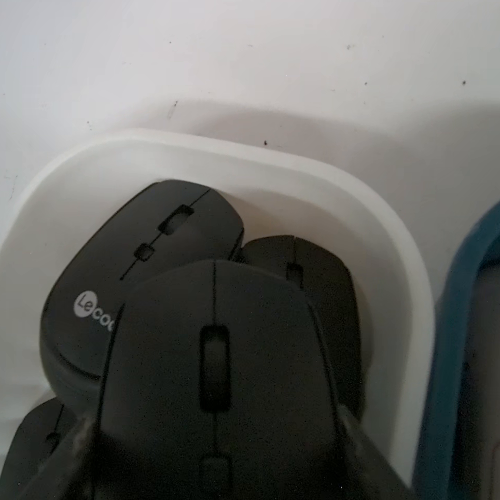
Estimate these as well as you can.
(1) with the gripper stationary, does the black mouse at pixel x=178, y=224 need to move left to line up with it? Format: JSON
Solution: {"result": false}
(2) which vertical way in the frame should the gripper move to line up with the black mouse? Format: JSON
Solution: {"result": "up"}
